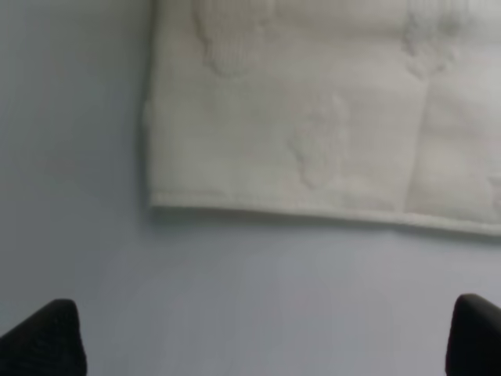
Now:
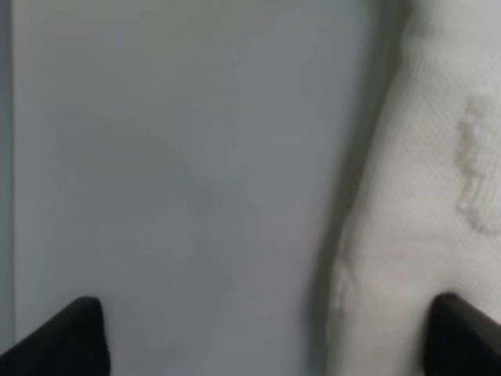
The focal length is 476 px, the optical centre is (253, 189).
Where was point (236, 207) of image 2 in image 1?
[97, 76]
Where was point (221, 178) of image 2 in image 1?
[87, 59]
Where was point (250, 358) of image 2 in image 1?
[115, 172]
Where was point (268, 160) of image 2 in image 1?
[112, 47]
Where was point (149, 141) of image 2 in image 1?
[46, 40]
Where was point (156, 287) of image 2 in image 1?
[55, 130]
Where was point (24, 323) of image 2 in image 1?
out of view
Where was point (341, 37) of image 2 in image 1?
out of view
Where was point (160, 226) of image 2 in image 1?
[54, 91]
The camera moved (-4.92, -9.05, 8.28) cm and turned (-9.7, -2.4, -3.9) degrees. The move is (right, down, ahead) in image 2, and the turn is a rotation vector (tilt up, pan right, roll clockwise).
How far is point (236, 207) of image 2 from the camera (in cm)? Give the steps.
In image 1: (97, 76)
Lens distortion: small
Corrected for the turn = (97, 76) rotated by (9.7, 2.4, 3.9) degrees = (122, -22)
Parallax in y = -22 − 207 = -229 px
Pixels from centre = -22 − 189 = -211 px
Depth = (focal length × move down − pixels from centre × move ahead) ÷ parallax = (476 × (-9.05) − (-211) × 8.28) ÷ (-229) = (-4307.8 − (-1747.08)) ÷ (-229) = -2560.72 ÷ (-229) = 11.2 cm
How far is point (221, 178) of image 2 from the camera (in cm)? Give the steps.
In image 1: (87, 59)
Lens distortion: small
Corrected for the turn = (87, 59) rotated by (9.7, 2.4, 3.9) degrees = (111, -41)
Parallax in y = -41 − 178 = -219 px
Pixels from centre = -41 − 189 = -230 px
Depth = (focal length × move down − pixels from centre × move ahead) ÷ parallax = (476 × (-9.05) − (-230) × 8.28) ÷ (-219) = (-4307.8 − (-1904.4)) ÷ (-219) = -2403.4 ÷ (-219) = 11.0 cm
